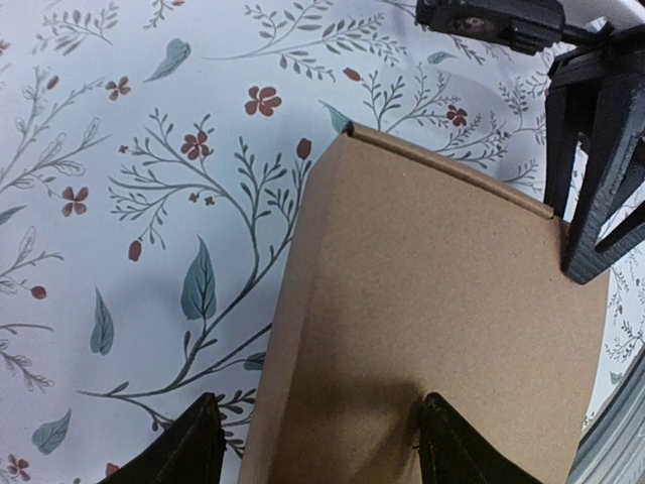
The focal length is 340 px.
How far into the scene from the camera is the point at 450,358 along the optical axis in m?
0.097

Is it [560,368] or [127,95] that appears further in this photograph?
[127,95]

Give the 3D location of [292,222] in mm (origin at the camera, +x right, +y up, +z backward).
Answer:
(-11, 6, -141)

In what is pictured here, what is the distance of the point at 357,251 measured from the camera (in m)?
0.093

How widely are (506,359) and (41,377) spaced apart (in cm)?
18.3

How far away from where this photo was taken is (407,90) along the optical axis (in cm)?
16.5

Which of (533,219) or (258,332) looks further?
(258,332)

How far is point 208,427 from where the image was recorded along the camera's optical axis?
0.081 metres

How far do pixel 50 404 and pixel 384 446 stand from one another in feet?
0.446

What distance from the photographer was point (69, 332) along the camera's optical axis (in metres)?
0.111

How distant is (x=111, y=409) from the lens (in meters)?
0.111

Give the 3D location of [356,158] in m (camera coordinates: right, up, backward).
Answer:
(0.010, 0.022, -0.096)

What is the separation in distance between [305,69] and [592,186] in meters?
0.134

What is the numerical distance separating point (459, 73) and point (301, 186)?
0.400ft

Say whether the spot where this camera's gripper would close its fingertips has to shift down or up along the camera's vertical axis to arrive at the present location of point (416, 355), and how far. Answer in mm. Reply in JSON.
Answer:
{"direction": "up", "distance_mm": 18}

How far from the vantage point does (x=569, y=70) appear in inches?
4.61

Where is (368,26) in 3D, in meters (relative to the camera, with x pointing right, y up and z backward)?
(0.027, 0.116, -0.165)

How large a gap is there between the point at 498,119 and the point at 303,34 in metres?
0.122

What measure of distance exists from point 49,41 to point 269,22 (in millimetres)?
119

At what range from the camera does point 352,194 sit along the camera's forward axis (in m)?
0.095

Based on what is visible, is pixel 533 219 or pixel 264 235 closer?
pixel 533 219

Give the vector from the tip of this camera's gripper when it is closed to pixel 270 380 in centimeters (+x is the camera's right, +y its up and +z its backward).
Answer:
(-1.6, 0.6, -1.2)

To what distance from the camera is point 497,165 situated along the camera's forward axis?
0.570 ft

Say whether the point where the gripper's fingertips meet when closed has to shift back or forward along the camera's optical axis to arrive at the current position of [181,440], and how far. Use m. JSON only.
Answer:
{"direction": "back", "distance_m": 0.027}

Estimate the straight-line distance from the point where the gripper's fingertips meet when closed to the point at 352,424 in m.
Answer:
0.010
